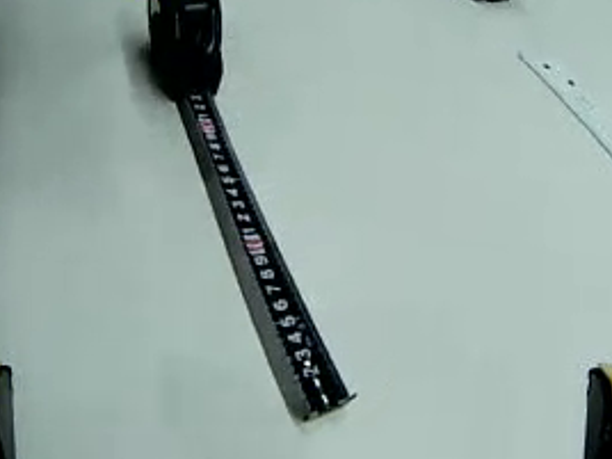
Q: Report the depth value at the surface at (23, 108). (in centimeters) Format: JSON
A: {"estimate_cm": 30.7}
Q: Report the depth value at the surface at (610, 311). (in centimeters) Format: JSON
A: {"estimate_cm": 30.6}
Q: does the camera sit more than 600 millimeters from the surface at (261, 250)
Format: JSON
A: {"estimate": false}
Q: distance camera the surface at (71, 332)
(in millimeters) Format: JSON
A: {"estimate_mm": 232}
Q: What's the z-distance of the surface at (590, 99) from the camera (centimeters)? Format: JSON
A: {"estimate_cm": 46.2}
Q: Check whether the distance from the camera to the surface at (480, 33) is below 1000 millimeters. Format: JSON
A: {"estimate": true}
